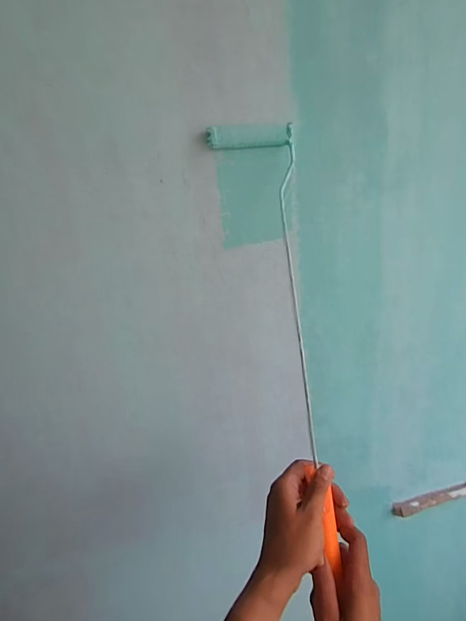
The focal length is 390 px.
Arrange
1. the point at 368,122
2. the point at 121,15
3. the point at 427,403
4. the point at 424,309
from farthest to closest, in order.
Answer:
the point at 427,403
the point at 424,309
the point at 368,122
the point at 121,15

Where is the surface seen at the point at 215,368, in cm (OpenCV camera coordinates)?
(-2.6, 9.9, 68.0)

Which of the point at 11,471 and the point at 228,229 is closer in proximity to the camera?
the point at 228,229

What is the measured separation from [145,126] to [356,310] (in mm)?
429

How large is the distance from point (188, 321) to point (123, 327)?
4.00 inches

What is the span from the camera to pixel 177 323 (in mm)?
639

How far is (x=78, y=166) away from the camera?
21.66 inches

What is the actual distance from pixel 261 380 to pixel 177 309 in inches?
7.72

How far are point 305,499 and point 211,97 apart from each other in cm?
50.2

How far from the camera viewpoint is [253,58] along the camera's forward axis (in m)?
0.486

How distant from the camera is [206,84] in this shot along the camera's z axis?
499mm

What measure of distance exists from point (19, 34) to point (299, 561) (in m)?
0.663

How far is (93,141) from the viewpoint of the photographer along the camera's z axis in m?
0.536

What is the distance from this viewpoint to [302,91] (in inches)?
19.56

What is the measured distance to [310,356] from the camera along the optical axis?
663 mm

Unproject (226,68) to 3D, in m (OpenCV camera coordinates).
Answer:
(-0.006, -0.318, 0.491)

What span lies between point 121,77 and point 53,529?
782mm

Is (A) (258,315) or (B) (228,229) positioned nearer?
(B) (228,229)

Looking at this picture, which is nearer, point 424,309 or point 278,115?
point 278,115

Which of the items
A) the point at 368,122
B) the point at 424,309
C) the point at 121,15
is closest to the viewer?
the point at 121,15

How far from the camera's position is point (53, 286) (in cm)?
61.8

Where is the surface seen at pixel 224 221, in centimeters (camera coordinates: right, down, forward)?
(-0.9, -13.5, 57.6)

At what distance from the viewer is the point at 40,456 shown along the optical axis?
28.45 inches
